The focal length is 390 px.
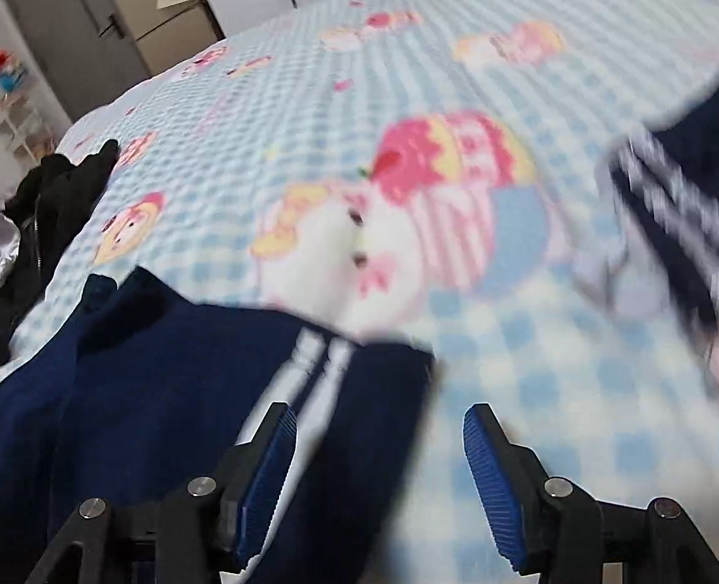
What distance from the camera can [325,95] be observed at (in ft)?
1.400

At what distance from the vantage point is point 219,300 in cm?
24.2

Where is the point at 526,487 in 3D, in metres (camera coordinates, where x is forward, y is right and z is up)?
(0.072, 0.036, -0.042)

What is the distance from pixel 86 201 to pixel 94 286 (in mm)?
322

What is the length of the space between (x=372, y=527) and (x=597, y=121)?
30.9 centimetres

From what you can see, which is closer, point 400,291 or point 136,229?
point 400,291

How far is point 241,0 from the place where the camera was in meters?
1.430

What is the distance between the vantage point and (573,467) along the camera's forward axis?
10.1cm

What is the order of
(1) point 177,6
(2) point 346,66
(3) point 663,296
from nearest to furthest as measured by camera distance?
(3) point 663,296 < (2) point 346,66 < (1) point 177,6

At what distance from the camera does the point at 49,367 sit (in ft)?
0.781

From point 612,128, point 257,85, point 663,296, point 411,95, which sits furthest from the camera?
point 257,85

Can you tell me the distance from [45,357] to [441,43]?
57.6 centimetres

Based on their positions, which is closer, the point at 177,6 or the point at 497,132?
the point at 497,132

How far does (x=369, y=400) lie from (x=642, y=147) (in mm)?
182

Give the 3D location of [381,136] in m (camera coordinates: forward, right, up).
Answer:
(0.304, 0.017, 0.129)

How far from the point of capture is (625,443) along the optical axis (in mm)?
97

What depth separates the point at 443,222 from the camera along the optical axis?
8.23 inches

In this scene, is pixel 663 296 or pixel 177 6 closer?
pixel 663 296

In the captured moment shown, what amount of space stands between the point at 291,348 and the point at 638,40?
445 millimetres

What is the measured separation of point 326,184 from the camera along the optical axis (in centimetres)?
28.3

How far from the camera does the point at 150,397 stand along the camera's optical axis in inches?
6.92

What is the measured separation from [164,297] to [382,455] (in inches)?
7.75

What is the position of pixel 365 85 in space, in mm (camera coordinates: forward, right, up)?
(411, 5, 242)
